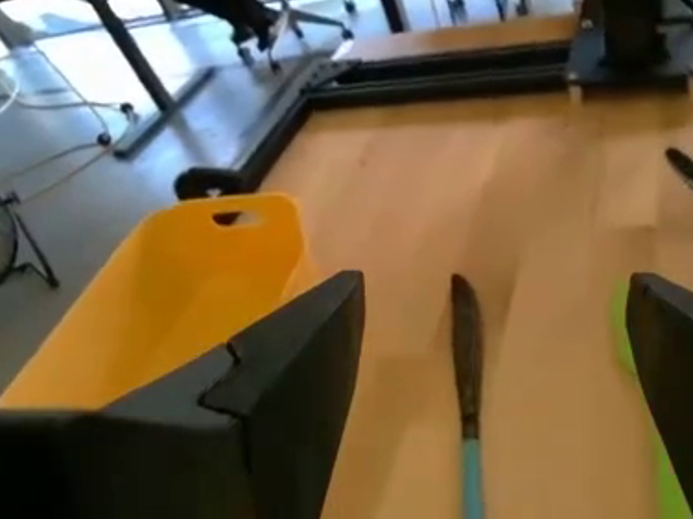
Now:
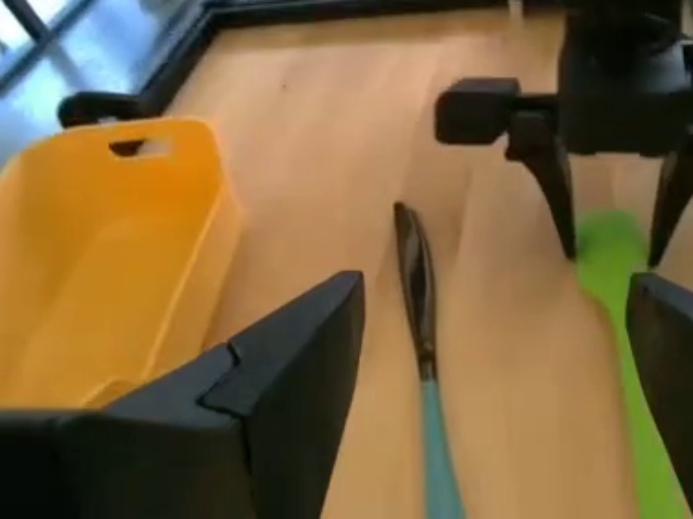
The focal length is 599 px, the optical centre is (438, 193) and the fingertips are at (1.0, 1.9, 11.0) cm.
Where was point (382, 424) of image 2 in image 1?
[426, 480]
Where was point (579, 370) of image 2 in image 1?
[610, 437]
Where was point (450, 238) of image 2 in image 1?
[500, 309]
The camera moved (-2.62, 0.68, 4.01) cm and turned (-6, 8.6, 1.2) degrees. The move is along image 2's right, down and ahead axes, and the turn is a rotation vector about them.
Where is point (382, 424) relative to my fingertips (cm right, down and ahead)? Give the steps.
Same point in image 1: (426, 480)
Lens distortion: small
Without the rotation = (426, 480) rotated by (6, -8.6, -1.2) degrees = (343, 411)
Parallax in x = 343 − 382 = -39 px
Pixels from centre = 343 − 438 = -95 px
Depth = (focal length × move right − pixels from centre × move ahead) ÷ parallax = (599 × (-2.62) − (-95) × 4.01) ÷ (-39) = (-1569.38 − (-380.95)) ÷ (-39) = -1188.43 ÷ (-39) = 30.5 cm
Right of the camera = (x − centre x) × depth ÷ focal length = (382 − 438) × 30.5 ÷ 599 = -2.9 cm
Down from the camera = (y − centre y) × depth ÷ focal length = (424 − 193) × 30.5 ÷ 599 = 11.8 cm
From the fingertips = (right, down, depth) − fingertips = (-2.9, 11.8, 30.5) − (1.0, 1.9, 11.0) = (-3.9, 9.9, 19.5) cm
Between the fingers? no
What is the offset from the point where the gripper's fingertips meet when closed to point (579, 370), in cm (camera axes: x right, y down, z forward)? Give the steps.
Same point in image 1: (610, 437)
Lens distortion: small
Without the rotation = (610, 437) rotated by (6, -8.6, -1.2) degrees = (516, 358)
Parallax in x = 516 − 579 = -63 px
Pixels from centre = 516 − 438 = 78 px
Depth = (focal length × move right − pixels from centre × move ahead) ÷ parallax = (599 × (-2.62) − 78 × 4.01) ÷ (-63) = (-1569.38 − 312.78) ÷ (-63) = -1882.16 ÷ (-63) = 29.9 cm
Right of the camera = (x − centre x) × depth ÷ focal length = (579 − 438) × 29.9 ÷ 599 = 7.0 cm
Down from the camera = (y − centre y) × depth ÷ focal length = (370 − 193) × 29.9 ÷ 599 = 8.8 cm
From the fingertips = (right, down, depth) − fingertips = (7.0, 8.8, 29.9) − (1.0, 1.9, 11.0) = (6.0, 6.9, 18.9) cm
Between the fingers? no
